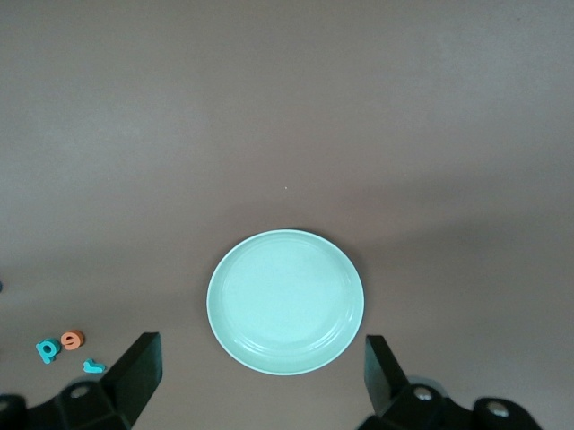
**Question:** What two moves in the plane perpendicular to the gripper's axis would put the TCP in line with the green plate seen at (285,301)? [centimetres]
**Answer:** right: 0.9 cm, then down: 8.6 cm

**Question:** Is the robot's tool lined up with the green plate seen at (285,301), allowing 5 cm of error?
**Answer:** nope

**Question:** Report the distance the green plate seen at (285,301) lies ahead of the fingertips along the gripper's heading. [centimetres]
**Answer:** around 28.6 cm

